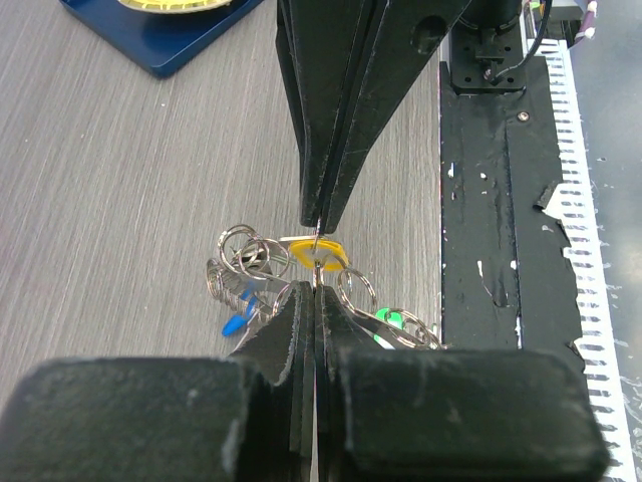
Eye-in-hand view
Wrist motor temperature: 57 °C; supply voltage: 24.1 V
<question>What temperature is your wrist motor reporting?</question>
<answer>57 °C</answer>
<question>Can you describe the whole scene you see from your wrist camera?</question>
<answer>My dark gripper fingers are in the foreground, at a bunch of metal rings with colorful pieces attached, and another black two-fingered gripper reaches in from above. Below is a grey wood-grain surface with part of a dark blue tray at the top. Along the right side run a worn black strip and a white toothed strip.</answer>
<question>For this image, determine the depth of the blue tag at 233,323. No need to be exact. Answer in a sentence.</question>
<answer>The camera's distance to the blue tag at 233,323 comes out to 32 cm.</answer>
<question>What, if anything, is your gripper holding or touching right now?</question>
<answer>A metal ring</answer>
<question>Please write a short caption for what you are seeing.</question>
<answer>Two black grippers meet at a bunch of metal rings with colorful tags above a wood-grain table.</answer>
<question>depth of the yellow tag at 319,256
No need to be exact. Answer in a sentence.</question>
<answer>From where the picture was taken, the yellow tag at 319,256 is about 16 cm away.</answer>
